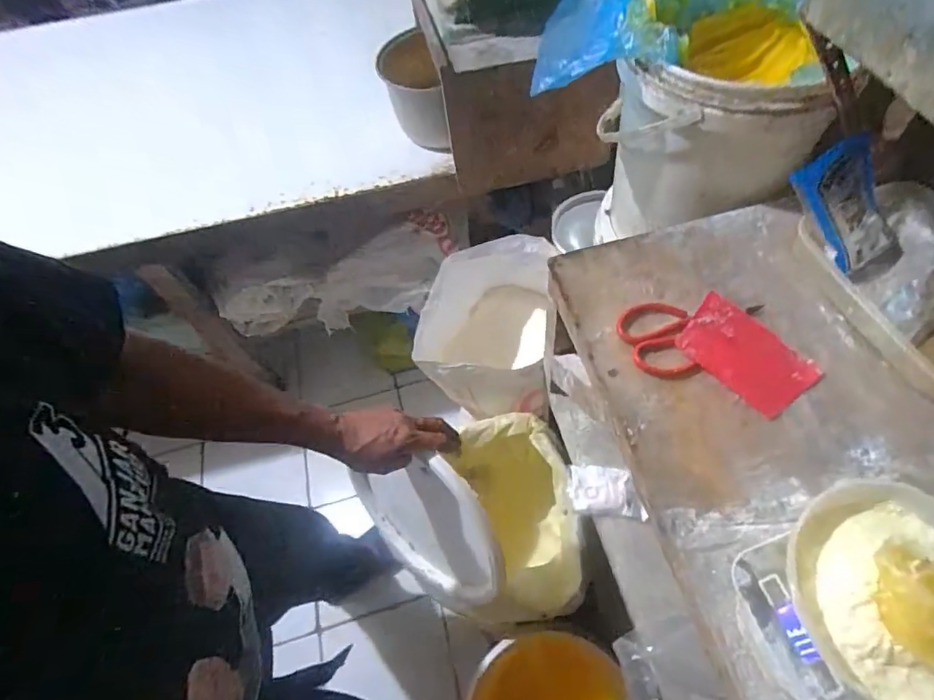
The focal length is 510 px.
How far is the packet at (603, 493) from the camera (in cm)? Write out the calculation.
Opposite edges: (569, 467), (647, 520)
Actual size ≈ 15.6 cm
Size in the image = √((647 - 569)² + (520 - 467)²) = 94 px
Depth = focal length · actual size / size in the image = 510 · 15.6 / 94 = 84.6 cm
